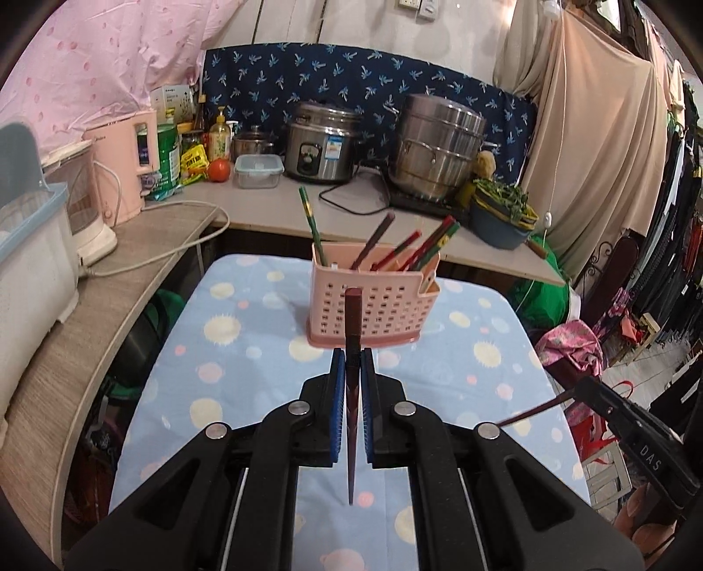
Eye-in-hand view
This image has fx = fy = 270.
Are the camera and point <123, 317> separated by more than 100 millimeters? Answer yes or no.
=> yes
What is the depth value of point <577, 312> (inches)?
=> about 34.3 inches
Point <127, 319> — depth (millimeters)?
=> about 273 millimeters
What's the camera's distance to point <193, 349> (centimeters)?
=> about 34.3 centimeters
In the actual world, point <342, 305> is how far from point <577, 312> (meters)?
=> about 1.126 meters
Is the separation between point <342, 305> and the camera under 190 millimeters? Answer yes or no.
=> no
